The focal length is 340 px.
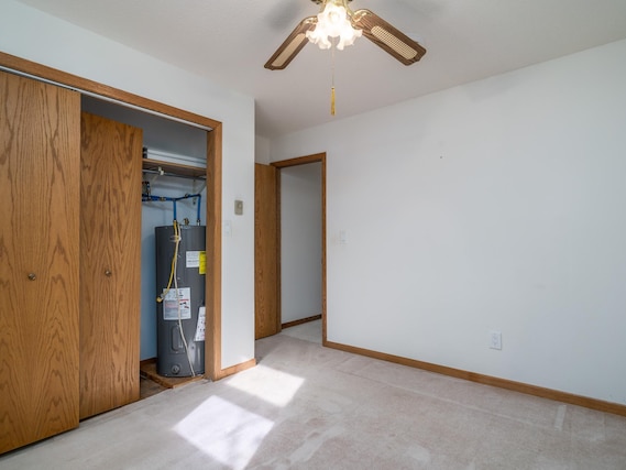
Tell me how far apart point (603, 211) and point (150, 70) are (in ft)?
10.5

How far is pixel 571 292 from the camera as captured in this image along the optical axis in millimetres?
2277

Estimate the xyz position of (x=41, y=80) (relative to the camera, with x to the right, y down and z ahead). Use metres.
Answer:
(-1.52, -0.86, 1.97)

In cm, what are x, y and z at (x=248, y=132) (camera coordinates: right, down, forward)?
(-57, -90, 304)

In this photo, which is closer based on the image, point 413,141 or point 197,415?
point 197,415

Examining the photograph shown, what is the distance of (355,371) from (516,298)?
140 centimetres

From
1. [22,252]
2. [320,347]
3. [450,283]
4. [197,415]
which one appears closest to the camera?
[22,252]

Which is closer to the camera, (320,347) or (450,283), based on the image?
(450,283)

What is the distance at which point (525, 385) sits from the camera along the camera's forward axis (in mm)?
2421

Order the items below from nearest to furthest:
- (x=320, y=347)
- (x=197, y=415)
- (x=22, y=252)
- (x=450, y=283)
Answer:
1. (x=22, y=252)
2. (x=197, y=415)
3. (x=450, y=283)
4. (x=320, y=347)

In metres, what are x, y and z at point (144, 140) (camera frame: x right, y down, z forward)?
(-1.60, -0.90, 3.31)

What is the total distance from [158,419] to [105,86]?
6.90ft

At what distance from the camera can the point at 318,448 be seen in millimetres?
1809

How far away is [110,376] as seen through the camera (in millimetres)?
2309

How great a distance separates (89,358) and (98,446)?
0.57m

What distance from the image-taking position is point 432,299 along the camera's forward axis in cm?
290

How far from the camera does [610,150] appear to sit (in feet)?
7.08

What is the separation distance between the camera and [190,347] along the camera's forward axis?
9.22ft

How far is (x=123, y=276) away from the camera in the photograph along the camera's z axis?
2.41 meters

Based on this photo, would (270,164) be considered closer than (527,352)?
No

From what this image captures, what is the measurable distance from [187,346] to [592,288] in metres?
2.99

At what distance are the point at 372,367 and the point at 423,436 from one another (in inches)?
43.4

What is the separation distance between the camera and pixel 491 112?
2.63 meters
